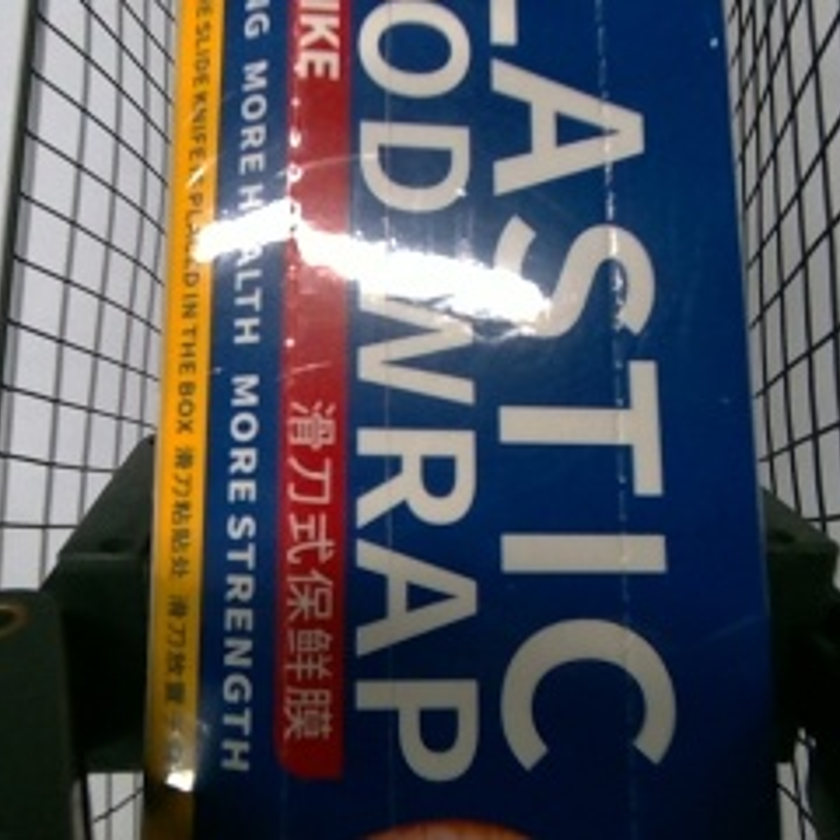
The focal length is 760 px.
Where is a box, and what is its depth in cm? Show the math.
Pixel: (460, 600)
Endpoints: (162, 420), (747, 420)
Size in pixels = 747 - 162 = 585 px
Physical size ~ 4.9 cm
Distance = focal length * physical size / size in pixels = 760 * 4.9 / 585 = 6.4 cm
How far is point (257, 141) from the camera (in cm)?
6.5
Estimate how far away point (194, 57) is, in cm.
6.7
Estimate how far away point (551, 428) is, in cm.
6.2
